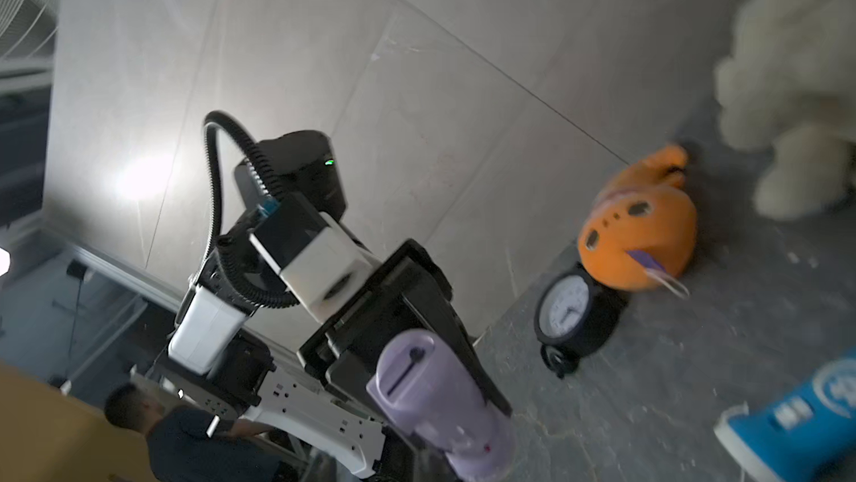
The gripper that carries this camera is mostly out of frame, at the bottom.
**Question:** The orange toy at [638, 237] right of the gripper?
**Answer:** yes

**Question:** If the hand keeps moving straight where it points, how far until the fingertips are level with the orange toy at [638, 237] in m? Tell me briefly.
**Answer:** 0.290 meters forward.

